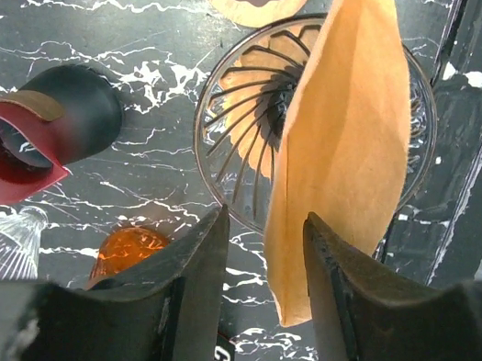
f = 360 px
| hand lateral shift for the brown paper filter | Right 3.1 centimeters |
| depth to the brown paper filter | 14.2 centimeters |
